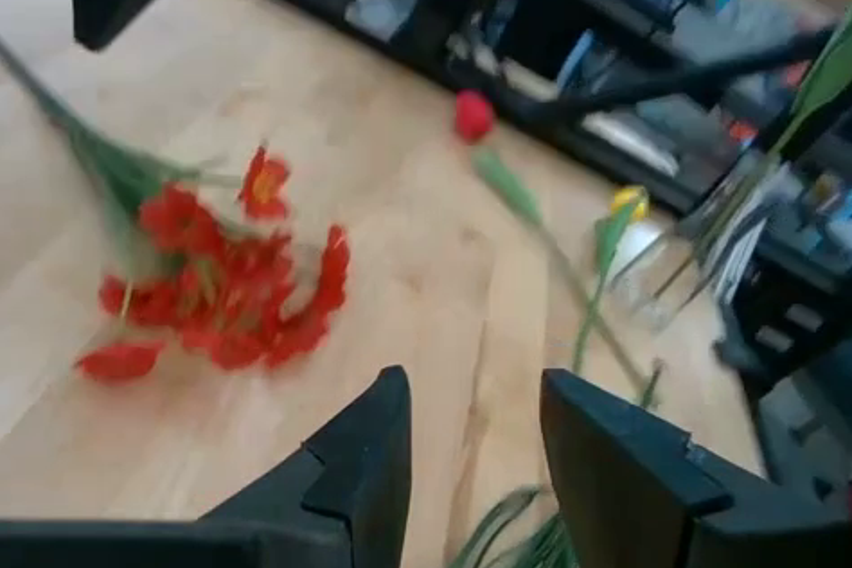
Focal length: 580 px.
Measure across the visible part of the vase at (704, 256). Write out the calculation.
Real size ≈ 15.0 cm
Opposite edges: (638, 319), (791, 175)
Size in the image = sqrt((791 - 638)^2 + (319 - 175)^2) = 210 px
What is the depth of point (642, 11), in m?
0.95
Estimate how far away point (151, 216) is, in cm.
26.5
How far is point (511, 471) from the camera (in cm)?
31.4
